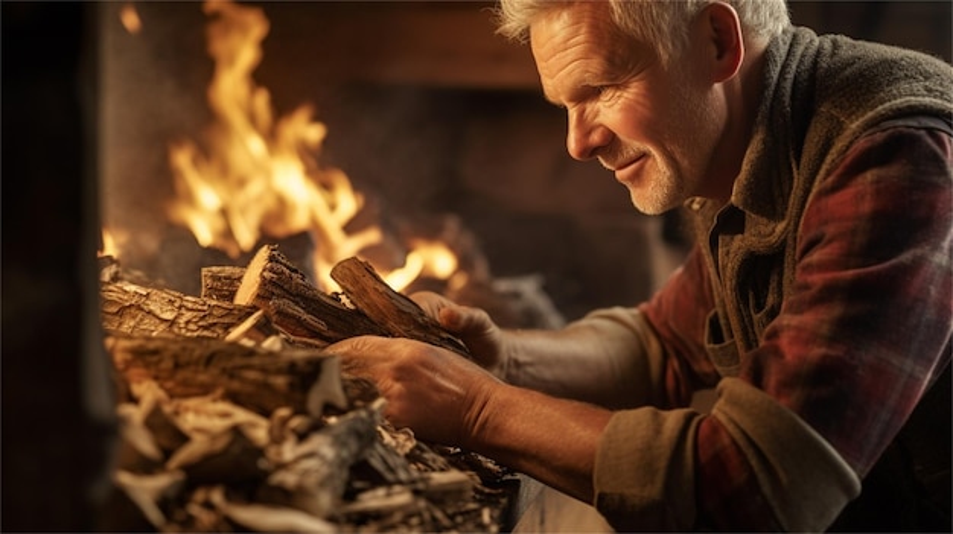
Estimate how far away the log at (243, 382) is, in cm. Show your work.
Edge pixels: (113, 363), (345, 392)
Physical size ≈ 37.9 cm
Size in pixels = √((345 - 113)² + (392 - 363)²) = 234 px
Focal length ≈ 1070 px
Distance from the camera = focal length × physical size / size in pixels = 1070 × 37.9 / 234 = 173.3 cm
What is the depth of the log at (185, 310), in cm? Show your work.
Edge pixels: (100, 302), (254, 311)
Physical size ≈ 31.1 cm
Size in pixels = √((254 - 100)² + (311 - 302)²) = 154 px
Distance from the camera = focal length × physical size / size in pixels = 1070 × 31.1 / 154 = 216.1 cm
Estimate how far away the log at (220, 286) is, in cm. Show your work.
Edge pixels: (200, 272), (245, 272)
Physical size ≈ 9.7 cm
Size in pixels = 245 - 200 = 45 px
Distance from the camera = focal length × physical size / size in pixels = 1070 × 9.7 / 45 = 230.6 cm
